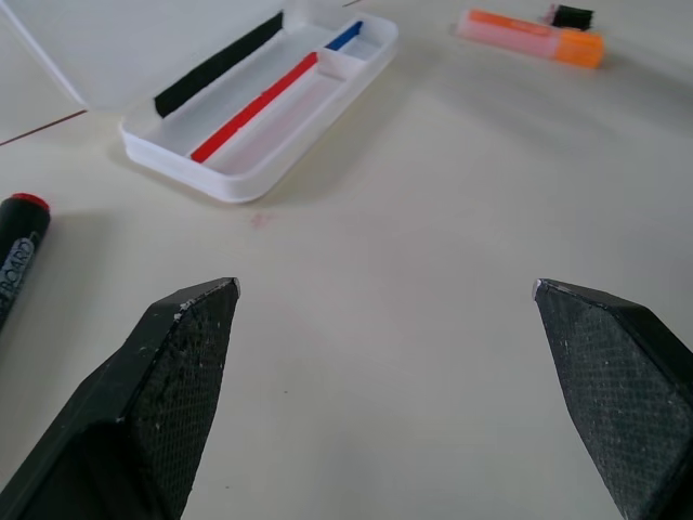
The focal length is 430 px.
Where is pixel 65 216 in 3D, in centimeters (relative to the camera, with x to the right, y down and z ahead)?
(-13.8, -2.2, 20.7)

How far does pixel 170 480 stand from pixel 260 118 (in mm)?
226

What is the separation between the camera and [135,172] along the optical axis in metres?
0.227

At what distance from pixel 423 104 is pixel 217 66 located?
13.8 centimetres

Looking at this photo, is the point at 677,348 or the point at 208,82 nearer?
the point at 677,348

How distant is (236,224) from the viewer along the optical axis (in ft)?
0.687

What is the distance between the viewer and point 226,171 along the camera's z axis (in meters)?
0.228

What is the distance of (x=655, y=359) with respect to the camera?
0.063 metres

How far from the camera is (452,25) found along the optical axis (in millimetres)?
380

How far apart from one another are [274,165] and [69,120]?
0.432 ft

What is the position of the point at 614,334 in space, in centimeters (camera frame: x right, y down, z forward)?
(4.6, 1.2, 7.2)

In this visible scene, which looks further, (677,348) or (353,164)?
(353,164)

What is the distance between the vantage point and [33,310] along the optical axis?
0.585 ft

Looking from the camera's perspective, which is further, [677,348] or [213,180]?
[213,180]

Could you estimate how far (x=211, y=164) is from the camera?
0.229 meters

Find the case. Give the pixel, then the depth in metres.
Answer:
[260,108], 0.259 metres

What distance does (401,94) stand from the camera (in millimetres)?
298

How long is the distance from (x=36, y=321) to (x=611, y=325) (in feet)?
0.664
